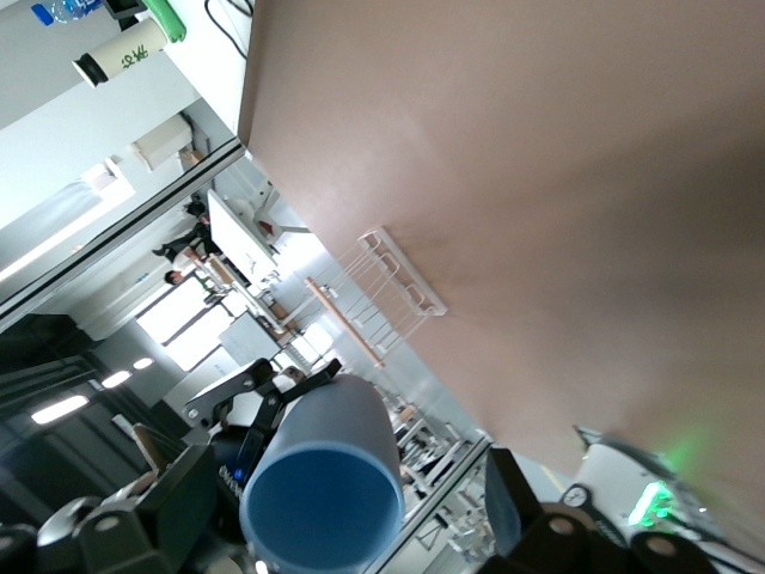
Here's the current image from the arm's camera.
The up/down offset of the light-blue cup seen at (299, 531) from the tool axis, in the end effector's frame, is 10.9 cm down.
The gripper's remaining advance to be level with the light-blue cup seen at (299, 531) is 11.7 cm.
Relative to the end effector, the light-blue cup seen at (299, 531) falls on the left.
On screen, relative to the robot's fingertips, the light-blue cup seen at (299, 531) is lower.
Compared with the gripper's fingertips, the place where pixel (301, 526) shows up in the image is lower.
